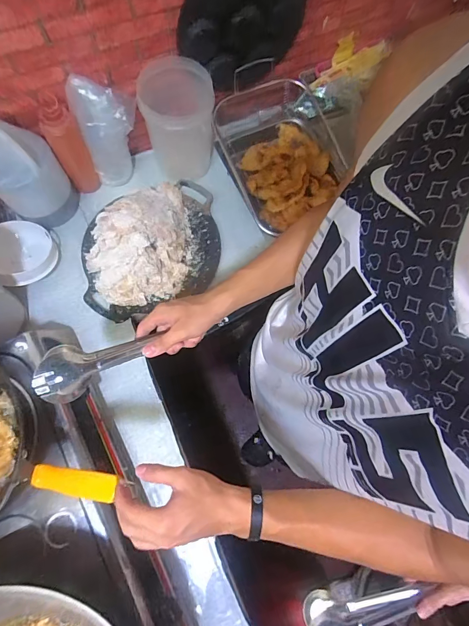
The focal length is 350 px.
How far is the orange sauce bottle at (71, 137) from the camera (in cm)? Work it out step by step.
Edge pixels: (39, 95), (98, 189)
Real span ≈ 24.9 cm
Span in pixels = √((98 - 39)² + (189 - 95)²) = 111 px
Depth = focal length · real span / span in pixels = 350 · 24.9 / 111 = 78.5 cm
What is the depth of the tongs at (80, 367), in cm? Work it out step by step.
Edge pixels: (52, 403), (159, 333)
Real span ≈ 18.8 cm
Span in pixels = √((159 - 52)² + (403 - 333)²) = 128 px
Depth = focal length · real span / span in pixels = 350 · 18.8 / 128 = 51.4 cm
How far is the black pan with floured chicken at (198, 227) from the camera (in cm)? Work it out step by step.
Edge pixels: (83, 295), (221, 242)
Real span ≈ 35.1 cm
Span in pixels = √((221 - 83)² + (295 - 242)²) = 148 px
Depth = focal length · real span / span in pixels = 350 · 35.1 / 148 = 83.0 cm
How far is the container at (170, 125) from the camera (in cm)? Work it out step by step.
Edge pixels: (175, 55), (175, 181)
Real span ≈ 29.6 cm
Span in pixels = 181 - 55 = 126 px
Depth = focal length · real span / span in pixels = 350 · 29.6 / 126 = 82.2 cm
